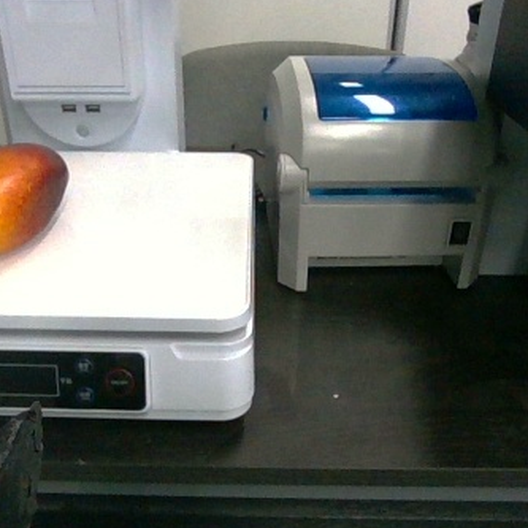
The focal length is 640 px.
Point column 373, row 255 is 3.6 cm above the work surface.
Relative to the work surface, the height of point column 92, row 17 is 20.4 cm.
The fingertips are 21.7 cm off the work surface.
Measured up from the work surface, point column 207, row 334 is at 7.4 cm.
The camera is 28.8 cm above the work surface.
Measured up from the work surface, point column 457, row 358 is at 0.0 cm.
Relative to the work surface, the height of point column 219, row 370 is 5.5 cm.
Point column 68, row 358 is 6.5 cm above the work surface.
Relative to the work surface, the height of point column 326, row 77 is 17.2 cm.
